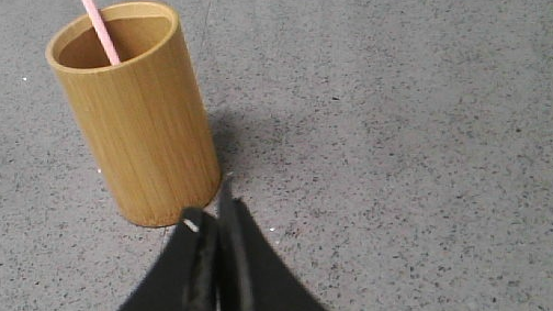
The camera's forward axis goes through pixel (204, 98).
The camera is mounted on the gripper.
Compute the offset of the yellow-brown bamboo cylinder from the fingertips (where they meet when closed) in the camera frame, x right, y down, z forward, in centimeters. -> (-4.2, -2.4, 19.3)
